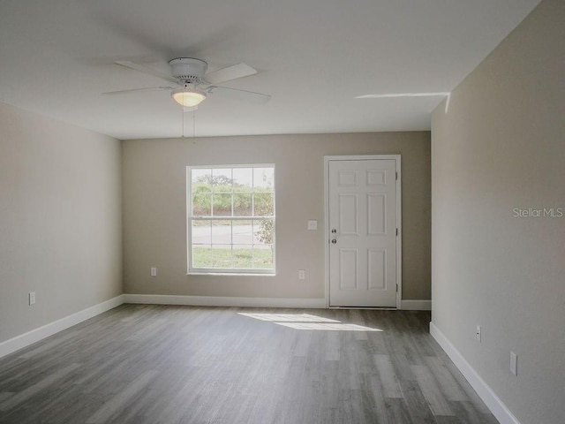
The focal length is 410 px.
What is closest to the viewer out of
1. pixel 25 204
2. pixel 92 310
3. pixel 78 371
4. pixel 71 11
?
pixel 71 11

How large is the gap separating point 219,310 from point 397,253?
2.49m

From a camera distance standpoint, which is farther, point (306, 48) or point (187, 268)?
point (187, 268)

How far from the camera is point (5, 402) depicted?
291cm

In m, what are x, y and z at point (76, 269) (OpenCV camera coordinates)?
(-2.48, 0.69, 4.93)

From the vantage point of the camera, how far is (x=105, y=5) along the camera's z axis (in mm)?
2047

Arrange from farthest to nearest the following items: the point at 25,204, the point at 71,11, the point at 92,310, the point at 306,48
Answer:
the point at 92,310 → the point at 25,204 → the point at 306,48 → the point at 71,11

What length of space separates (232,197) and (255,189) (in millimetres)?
350

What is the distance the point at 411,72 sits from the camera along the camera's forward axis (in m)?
3.11

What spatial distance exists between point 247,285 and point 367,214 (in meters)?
1.92

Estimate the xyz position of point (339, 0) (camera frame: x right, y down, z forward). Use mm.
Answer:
(278, -1031, 2000)

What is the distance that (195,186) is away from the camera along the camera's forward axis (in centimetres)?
596

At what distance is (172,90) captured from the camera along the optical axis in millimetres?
3037

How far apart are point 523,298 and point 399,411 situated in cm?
111

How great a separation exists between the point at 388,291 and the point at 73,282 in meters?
3.94

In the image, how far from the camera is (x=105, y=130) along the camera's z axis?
205 inches

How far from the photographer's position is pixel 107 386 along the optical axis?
3156mm

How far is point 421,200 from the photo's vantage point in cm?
539

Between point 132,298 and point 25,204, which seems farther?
point 132,298

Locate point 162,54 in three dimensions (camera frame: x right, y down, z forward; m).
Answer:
(-0.78, -1.03, 2.69)

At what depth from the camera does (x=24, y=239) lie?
4.12m

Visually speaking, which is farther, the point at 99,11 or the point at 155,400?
the point at 155,400

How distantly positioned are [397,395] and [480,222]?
1385 millimetres
